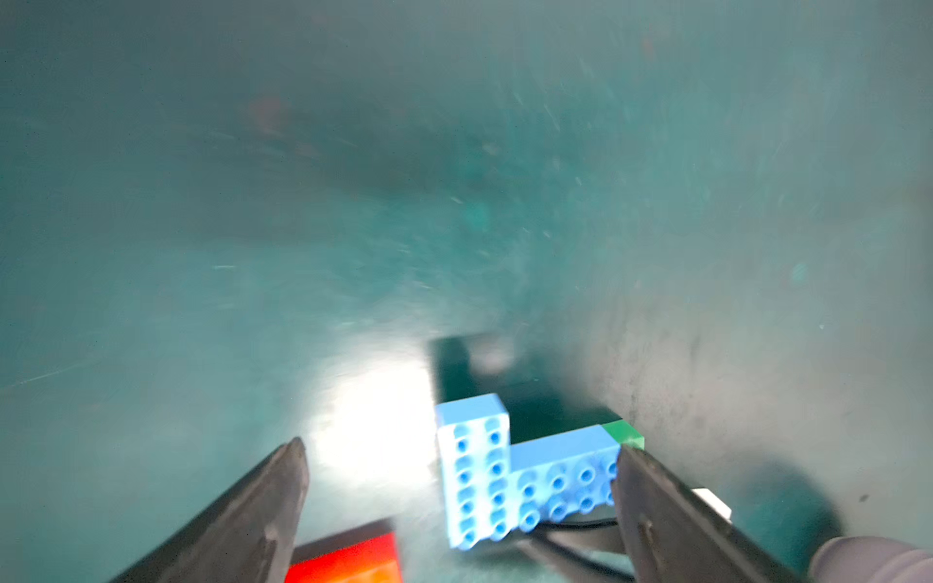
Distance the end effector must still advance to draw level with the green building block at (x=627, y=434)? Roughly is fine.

3 inches

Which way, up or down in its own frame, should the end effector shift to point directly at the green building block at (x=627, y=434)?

Down

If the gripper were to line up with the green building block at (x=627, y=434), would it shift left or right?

Right

